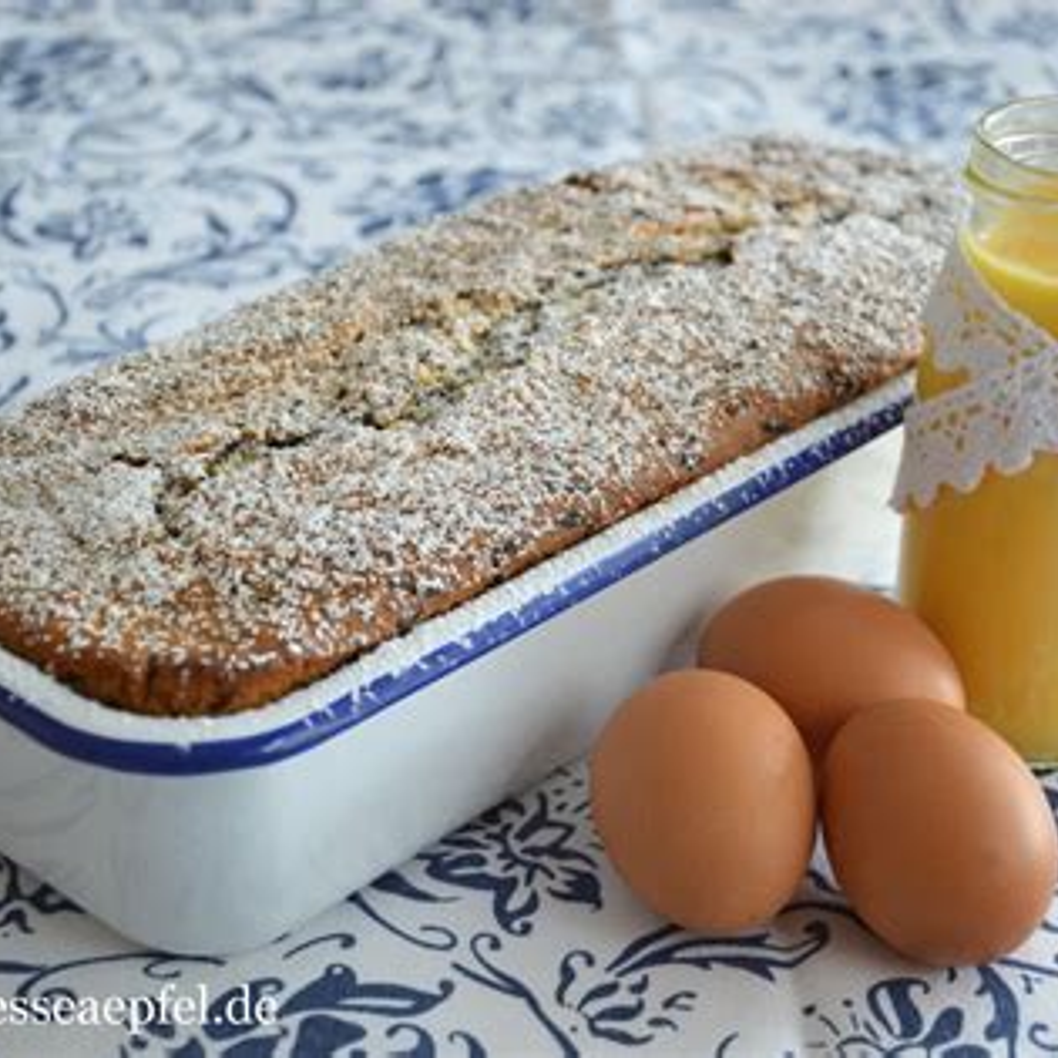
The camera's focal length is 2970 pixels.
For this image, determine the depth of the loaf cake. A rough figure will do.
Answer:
66 cm
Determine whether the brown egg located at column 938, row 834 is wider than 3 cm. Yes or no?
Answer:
yes
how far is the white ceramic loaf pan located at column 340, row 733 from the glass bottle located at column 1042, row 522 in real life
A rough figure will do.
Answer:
16 cm
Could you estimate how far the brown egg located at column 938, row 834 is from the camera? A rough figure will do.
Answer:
58 cm
